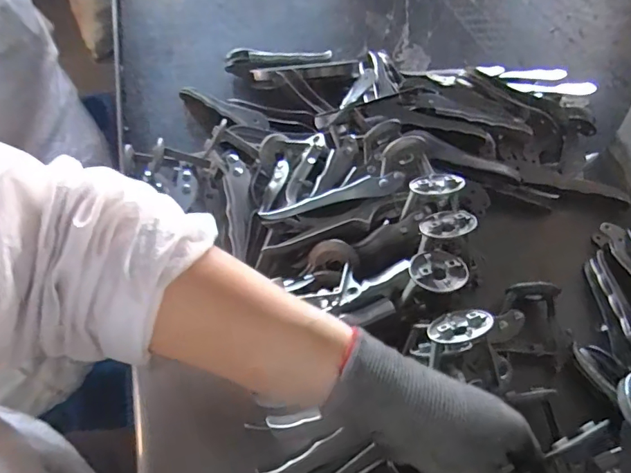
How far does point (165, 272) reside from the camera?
0.767ft

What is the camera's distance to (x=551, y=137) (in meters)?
0.503

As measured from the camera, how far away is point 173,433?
38.3 centimetres

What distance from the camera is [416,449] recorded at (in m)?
0.229

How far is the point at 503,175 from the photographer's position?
0.465 metres

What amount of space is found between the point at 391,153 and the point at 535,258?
175mm

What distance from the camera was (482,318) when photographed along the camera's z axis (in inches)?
12.19

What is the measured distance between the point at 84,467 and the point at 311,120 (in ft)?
1.264

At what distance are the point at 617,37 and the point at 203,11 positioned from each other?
602 millimetres

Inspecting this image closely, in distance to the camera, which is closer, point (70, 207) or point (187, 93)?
point (70, 207)

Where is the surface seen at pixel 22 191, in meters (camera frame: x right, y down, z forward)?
(-0.140, -0.022, 0.224)

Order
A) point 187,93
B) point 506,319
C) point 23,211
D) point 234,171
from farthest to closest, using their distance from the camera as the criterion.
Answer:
point 187,93, point 234,171, point 506,319, point 23,211

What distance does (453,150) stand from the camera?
1.547 feet

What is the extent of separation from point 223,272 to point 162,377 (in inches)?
6.86

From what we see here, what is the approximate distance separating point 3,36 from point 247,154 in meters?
0.542

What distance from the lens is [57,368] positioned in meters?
0.975

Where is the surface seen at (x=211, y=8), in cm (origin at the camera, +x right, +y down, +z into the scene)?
(-15.7, -34.5, 70.2)

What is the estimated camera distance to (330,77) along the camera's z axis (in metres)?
0.581

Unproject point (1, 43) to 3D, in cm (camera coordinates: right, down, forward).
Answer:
(-48.3, -29.8, 72.6)

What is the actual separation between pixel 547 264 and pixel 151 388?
1.223 ft

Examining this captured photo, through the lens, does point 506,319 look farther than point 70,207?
Yes

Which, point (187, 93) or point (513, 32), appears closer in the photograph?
point (187, 93)

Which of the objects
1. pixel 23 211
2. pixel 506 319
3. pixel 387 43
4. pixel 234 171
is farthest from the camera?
pixel 387 43
